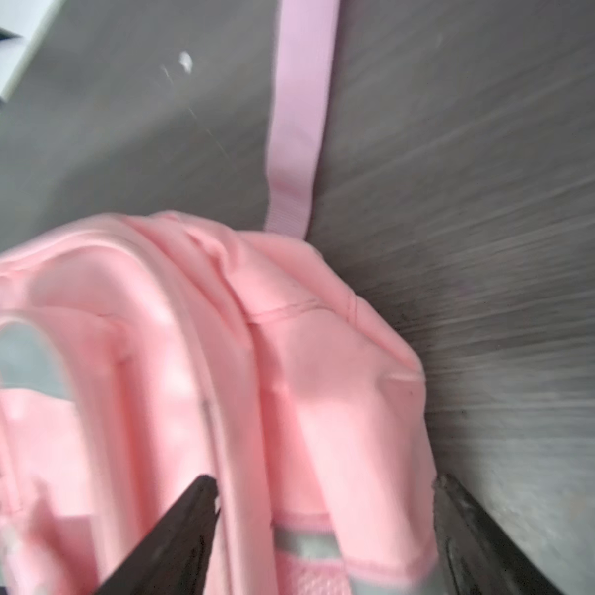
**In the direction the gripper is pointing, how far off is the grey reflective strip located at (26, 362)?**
About 4.5 centimetres along the axis.

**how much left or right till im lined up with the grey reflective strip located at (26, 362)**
Something like 11.6 centimetres left.

